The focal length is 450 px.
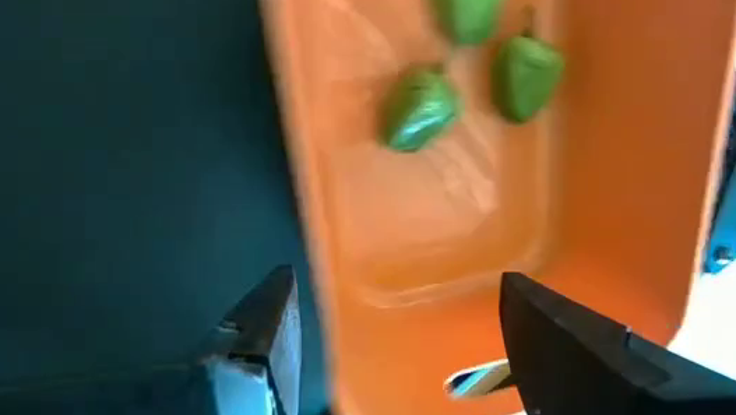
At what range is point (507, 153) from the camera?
222 millimetres

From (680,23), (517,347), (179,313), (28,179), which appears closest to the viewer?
(517,347)

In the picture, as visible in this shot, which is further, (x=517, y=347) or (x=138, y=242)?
(x=138, y=242)

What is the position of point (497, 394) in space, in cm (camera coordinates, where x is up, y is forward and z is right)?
(-7.6, 18.2, 5.3)

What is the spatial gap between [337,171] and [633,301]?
0.15 m

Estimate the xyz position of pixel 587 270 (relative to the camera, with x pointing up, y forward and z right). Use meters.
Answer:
(-0.032, 0.228, 0.112)

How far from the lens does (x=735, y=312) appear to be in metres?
0.30

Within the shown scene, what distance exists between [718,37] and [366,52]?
12.8 cm

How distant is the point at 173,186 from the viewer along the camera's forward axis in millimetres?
201

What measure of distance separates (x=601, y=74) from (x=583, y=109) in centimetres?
1.7

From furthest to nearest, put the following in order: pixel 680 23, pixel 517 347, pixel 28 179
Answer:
pixel 28 179 > pixel 680 23 > pixel 517 347

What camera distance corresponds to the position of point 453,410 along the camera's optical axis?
178 millimetres

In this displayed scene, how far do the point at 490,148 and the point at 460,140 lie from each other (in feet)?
0.05

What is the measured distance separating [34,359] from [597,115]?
0.28m

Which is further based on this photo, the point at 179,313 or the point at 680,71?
the point at 179,313

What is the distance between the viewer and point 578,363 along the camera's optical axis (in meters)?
0.07

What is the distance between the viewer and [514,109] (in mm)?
199

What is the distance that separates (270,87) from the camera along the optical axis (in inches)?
7.75

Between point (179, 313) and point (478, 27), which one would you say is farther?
point (179, 313)

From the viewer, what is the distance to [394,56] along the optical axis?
0.20m

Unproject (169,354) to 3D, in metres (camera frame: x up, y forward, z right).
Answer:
(-0.072, 0.223, -0.097)

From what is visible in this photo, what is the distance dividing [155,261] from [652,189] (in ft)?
0.72

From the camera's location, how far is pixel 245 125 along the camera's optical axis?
19.9 cm
